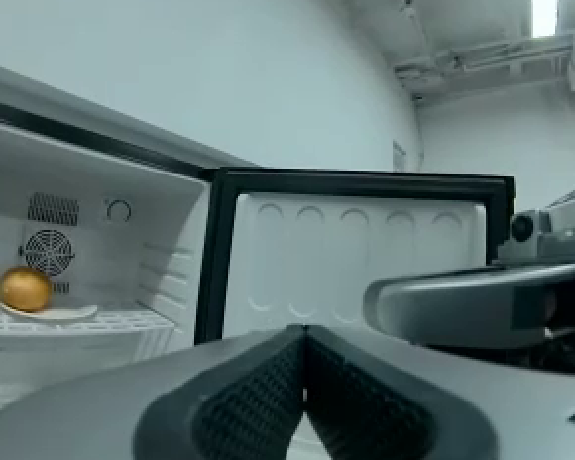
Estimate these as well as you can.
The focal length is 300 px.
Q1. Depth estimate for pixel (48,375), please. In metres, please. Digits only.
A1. 0.444

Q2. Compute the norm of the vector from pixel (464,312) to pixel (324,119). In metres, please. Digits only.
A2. 1.786

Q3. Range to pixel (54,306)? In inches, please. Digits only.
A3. 18.1

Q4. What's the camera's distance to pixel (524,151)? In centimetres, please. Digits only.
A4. 244.4

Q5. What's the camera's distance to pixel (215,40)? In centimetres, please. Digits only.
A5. 111.9

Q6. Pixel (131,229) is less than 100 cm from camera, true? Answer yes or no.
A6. yes

